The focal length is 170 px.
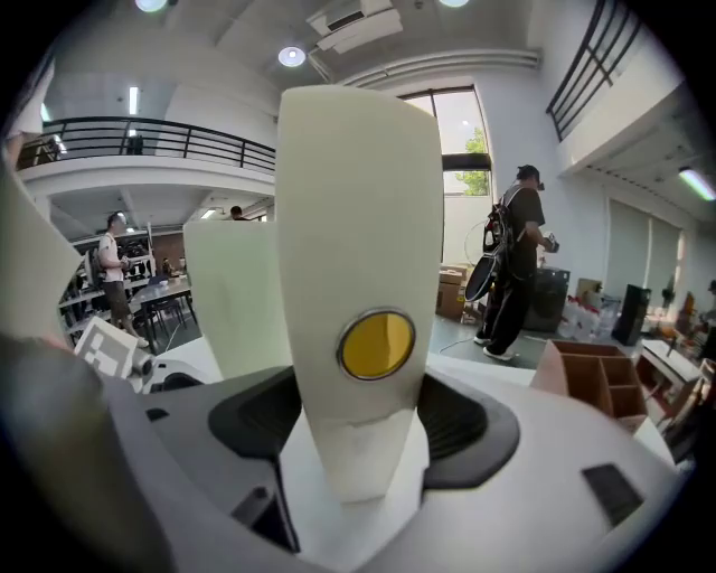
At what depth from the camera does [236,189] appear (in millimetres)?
2807

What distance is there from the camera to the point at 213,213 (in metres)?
3.745

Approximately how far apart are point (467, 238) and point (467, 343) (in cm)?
183.2

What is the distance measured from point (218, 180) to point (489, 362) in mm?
4933

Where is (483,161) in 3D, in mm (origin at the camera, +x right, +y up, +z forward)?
(2212, 2127, 2170)

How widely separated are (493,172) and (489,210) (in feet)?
2.174

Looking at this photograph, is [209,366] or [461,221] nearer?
[209,366]

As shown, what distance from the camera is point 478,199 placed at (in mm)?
2436

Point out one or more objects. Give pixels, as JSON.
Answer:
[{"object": "round yellow sticker", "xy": [377, 344]}, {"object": "cream box", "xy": [358, 247]}]

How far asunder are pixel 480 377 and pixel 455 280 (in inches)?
89.15

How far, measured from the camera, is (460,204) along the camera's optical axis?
261.5 centimetres

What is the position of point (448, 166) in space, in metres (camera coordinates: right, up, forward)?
(1.645, 2.131, 2.511)

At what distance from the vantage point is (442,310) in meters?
2.353

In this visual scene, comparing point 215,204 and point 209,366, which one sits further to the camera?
point 215,204

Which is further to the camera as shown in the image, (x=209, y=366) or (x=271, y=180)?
(x=271, y=180)

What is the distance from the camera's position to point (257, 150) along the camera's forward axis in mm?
3115

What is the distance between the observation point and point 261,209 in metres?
4.813

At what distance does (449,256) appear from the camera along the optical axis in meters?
2.898
